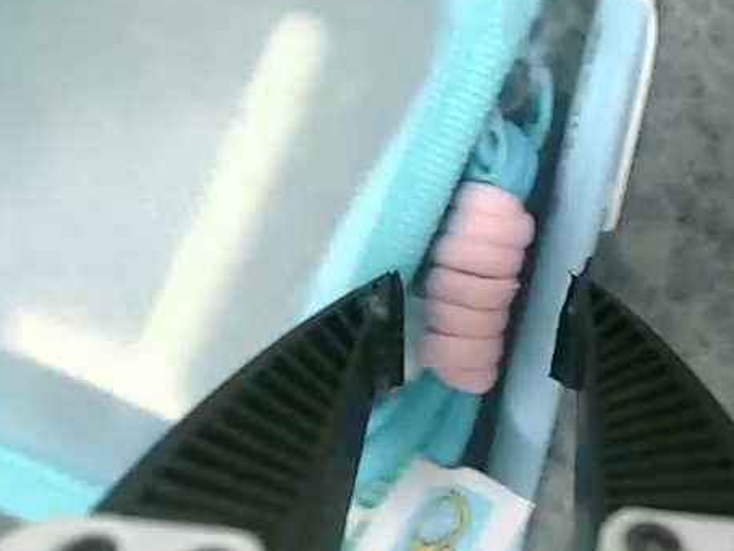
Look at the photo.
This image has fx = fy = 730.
Straight-line distance, the pale strip at <238, 170> to the pink beaded charm at <476, 283>?
2.0 inches
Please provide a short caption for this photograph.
Gripper over a pink and blue cord
What would the pink beaded charm at <476, 283> measure tip to tip?
1.5 inches
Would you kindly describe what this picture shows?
Two black ridged gripper fingers are positioned around a blue cord with a coiled pink section, which lies beside a translucent item with turquoise edging on a grey surface.
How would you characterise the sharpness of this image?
The image is rather soft and blurry, with little fine detail.
What gripper opening do I need for the pink beaded charm at <476, 283>?
0.7 inches
What distance separates the pale strip at <238, 170> from the camera?
5.6 inches
